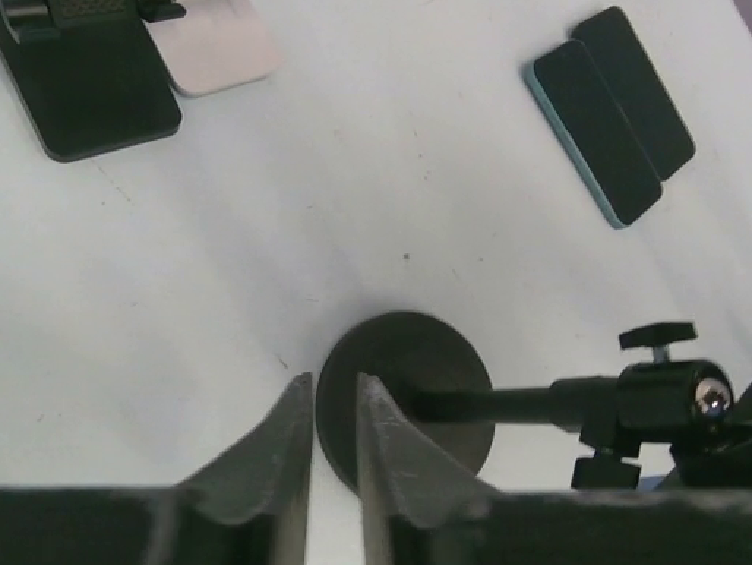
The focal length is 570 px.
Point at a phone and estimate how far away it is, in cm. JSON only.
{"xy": [572, 92], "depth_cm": 44.0}
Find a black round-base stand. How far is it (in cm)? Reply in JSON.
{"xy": [410, 349], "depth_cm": 33.2}
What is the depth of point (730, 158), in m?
0.532
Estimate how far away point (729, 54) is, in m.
0.567
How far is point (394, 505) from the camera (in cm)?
6.7
